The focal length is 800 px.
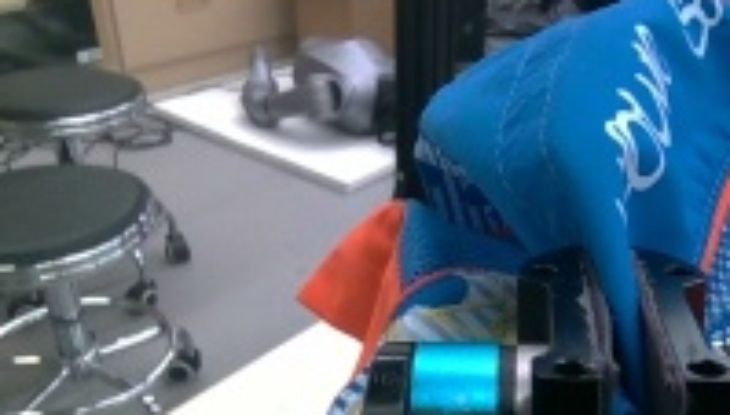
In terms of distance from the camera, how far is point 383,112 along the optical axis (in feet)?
8.26

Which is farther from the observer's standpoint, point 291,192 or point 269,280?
point 291,192

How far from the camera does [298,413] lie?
0.53m

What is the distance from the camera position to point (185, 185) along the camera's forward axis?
7.648 ft

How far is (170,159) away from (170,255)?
23.32 inches

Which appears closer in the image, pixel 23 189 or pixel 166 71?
pixel 23 189

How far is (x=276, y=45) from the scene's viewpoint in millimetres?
3257

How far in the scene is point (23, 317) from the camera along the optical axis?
152.6cm

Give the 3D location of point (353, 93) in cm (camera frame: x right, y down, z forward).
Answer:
(-2.0, -33.4, 246.6)

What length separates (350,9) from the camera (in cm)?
298.5

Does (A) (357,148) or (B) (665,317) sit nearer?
(B) (665,317)

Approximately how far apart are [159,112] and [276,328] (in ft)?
4.24

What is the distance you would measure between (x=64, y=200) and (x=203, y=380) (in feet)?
1.43

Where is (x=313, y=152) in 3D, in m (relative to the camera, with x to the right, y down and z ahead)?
(-0.138, -0.158, 2.455)

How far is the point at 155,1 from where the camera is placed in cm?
289.2

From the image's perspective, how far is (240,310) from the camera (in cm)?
177.6

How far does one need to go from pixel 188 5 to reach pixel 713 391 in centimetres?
305.0
